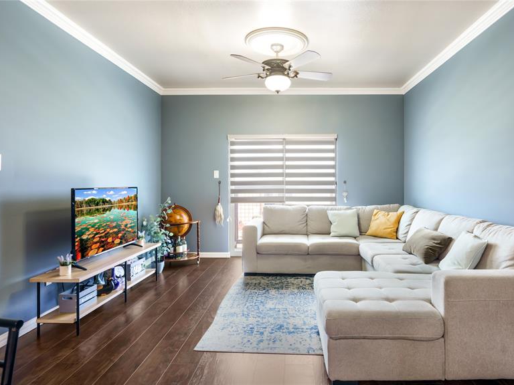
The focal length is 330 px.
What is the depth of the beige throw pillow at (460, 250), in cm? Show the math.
Edge pixels: (472, 233), (447, 270)
Actual span ≈ 32.9 cm
Apparent span = √((472 − 447)² + (270 − 233)²) = 45 px
Distance = focal length × actual span / apparent span = 330 × 32.9 / 45 = 241.3 cm
